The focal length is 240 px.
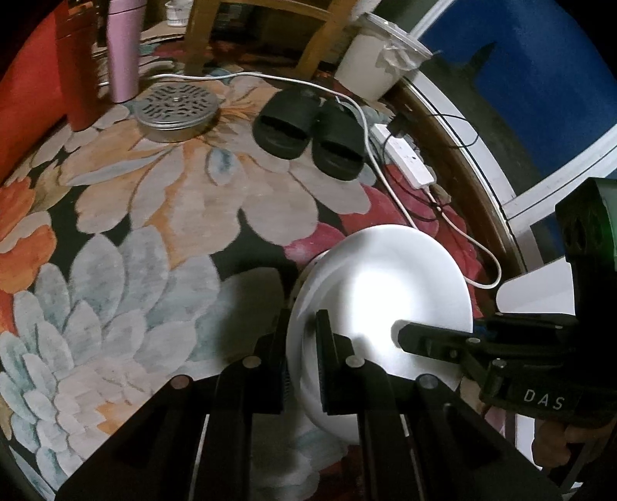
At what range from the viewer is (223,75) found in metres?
0.380

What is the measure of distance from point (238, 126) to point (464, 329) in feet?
1.309

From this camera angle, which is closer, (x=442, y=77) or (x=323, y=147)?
(x=323, y=147)

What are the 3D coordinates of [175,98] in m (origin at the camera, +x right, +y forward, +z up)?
(-0.205, 0.266, 0.247)

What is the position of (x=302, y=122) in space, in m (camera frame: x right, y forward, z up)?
(-0.009, 0.334, 0.213)

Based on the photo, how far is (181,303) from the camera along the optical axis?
0.725 feet

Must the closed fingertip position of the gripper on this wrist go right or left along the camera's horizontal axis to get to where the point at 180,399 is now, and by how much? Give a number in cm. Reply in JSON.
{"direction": "left", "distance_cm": 3.9}

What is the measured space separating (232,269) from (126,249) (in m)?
0.131

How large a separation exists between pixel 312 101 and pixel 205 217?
0.272 m

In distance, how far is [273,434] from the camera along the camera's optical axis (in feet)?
0.663

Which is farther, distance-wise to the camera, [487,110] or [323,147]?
[487,110]

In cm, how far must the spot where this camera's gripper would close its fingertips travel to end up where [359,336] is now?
4.0

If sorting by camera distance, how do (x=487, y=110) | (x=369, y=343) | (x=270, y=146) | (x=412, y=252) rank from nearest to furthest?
(x=412, y=252), (x=369, y=343), (x=270, y=146), (x=487, y=110)

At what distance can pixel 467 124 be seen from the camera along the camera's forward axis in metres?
0.474

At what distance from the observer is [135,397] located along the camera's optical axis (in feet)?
0.530

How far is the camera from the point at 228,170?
0.302 metres

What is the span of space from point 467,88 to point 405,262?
0.683 metres

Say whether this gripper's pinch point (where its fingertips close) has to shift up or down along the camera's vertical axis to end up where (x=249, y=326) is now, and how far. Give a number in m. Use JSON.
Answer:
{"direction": "down", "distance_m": 0.039}

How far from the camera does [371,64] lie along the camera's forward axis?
1.516 feet

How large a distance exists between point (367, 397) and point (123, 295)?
25.1 cm

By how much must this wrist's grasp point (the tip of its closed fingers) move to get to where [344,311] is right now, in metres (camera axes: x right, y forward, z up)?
(0.023, 0.012, 0.001)

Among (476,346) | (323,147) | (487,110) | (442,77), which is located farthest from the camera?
(442,77)

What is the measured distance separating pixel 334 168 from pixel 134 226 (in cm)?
29.9

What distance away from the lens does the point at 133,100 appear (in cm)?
27.4

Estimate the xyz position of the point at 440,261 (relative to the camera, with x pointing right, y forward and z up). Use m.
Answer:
(0.074, 0.118, -0.002)

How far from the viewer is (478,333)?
10.8 centimetres

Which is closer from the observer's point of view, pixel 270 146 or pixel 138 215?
pixel 138 215
